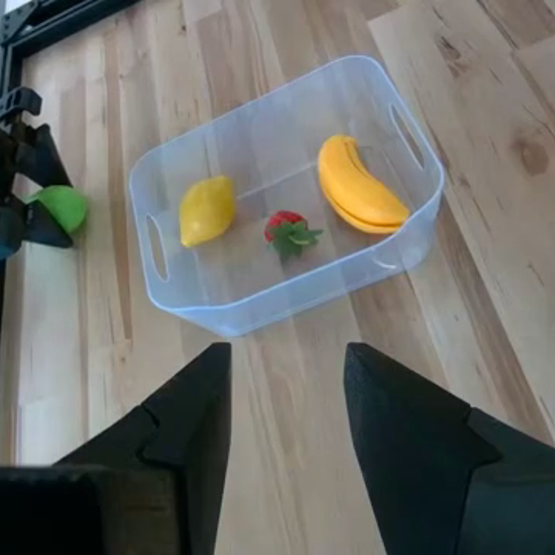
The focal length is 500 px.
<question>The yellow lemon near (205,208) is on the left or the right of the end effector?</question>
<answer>left</answer>
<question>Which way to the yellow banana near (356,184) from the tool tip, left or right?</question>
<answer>right</answer>
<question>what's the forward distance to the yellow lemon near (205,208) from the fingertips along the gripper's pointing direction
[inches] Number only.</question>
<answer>11.7</answer>
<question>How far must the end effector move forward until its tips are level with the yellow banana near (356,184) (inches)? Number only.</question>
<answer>9.8</answer>
